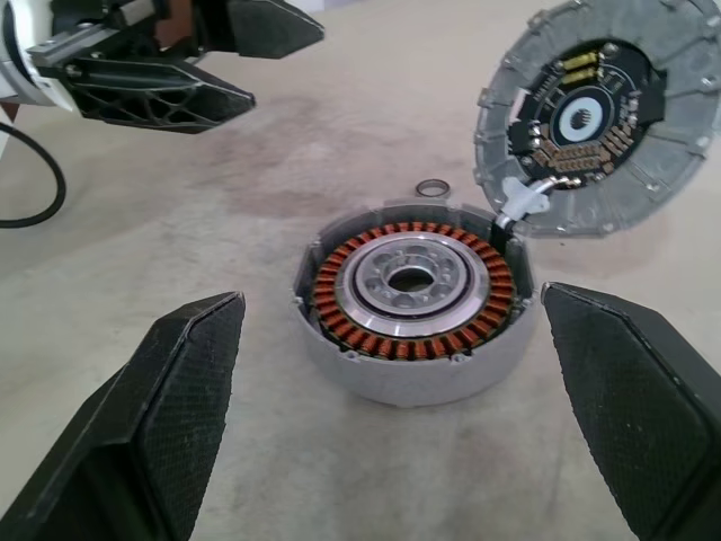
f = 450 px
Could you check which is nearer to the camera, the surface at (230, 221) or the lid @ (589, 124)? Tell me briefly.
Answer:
The lid @ (589, 124), by the look of it.
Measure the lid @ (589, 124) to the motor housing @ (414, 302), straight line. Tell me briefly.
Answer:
Around 8.6 cm.
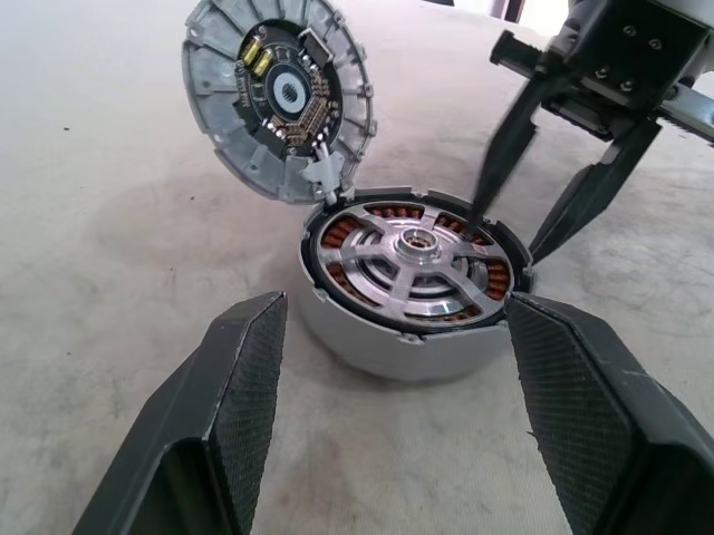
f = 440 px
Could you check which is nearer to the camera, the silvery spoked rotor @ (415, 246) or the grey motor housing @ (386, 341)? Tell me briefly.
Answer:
The grey motor housing, by the look of it.
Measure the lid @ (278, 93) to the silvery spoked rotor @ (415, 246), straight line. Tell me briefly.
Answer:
Around 7.7 cm.
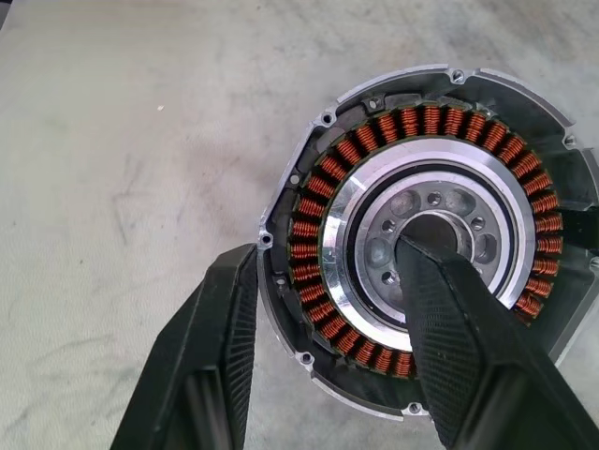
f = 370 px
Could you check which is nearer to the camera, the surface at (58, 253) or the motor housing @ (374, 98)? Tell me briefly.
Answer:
The motor housing @ (374, 98), by the look of it.
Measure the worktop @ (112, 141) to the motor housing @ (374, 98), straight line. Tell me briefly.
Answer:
Around 10.4 cm.
